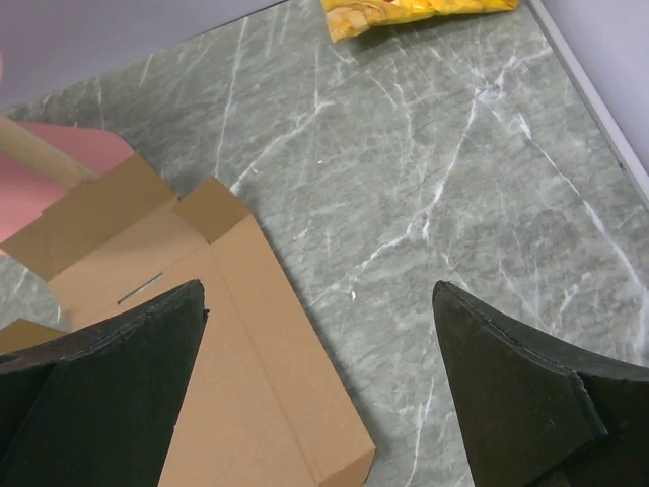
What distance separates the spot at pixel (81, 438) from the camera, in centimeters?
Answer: approx. 7.8 cm
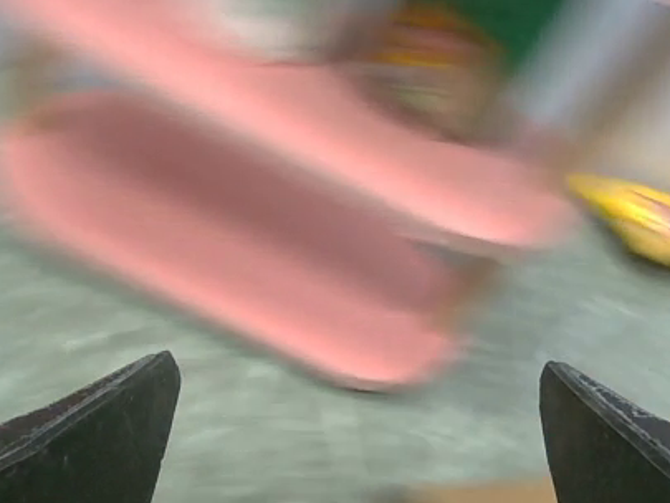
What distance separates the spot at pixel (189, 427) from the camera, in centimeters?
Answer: approx. 43.5 cm
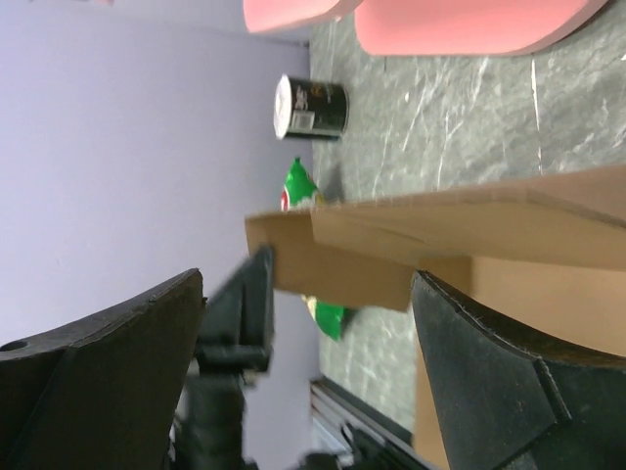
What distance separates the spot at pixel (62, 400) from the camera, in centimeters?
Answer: approx. 7.0 cm
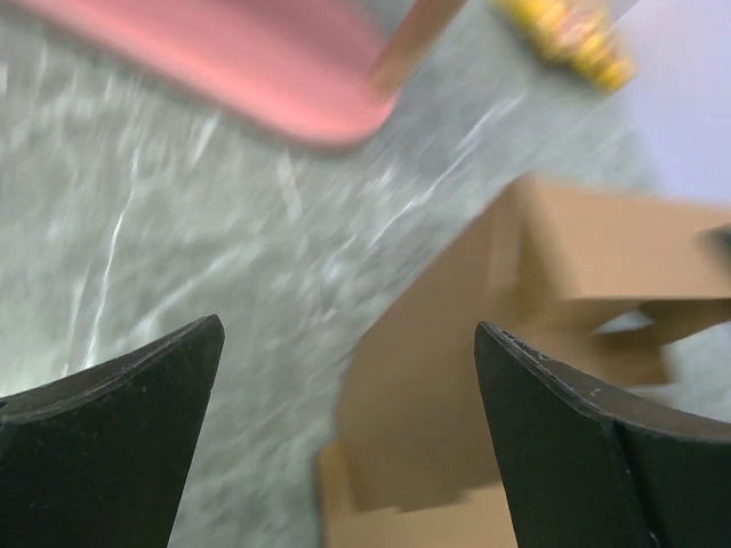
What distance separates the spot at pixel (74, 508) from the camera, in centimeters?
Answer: approx. 7.6 cm
